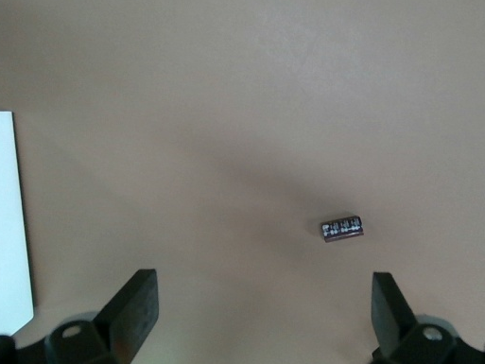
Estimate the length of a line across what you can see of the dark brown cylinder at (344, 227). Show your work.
Real size ≈ 6.3 cm
Edges: (321, 233), (361, 224)
Size in the image = √((361 − 321)² + (233 − 224)²) = 41 px
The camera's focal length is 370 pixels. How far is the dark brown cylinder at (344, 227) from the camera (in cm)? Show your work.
Depth = focal length × real size / size in the image = 370 × 6.3 / 41 = 56.9 cm
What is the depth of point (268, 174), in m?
0.581
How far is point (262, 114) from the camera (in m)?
0.569
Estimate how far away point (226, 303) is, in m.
0.612
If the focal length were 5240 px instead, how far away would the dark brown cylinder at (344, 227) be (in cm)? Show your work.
Depth = focal length × real size / size in the image = 5240 × 6.3 / 41 = 805.2 cm
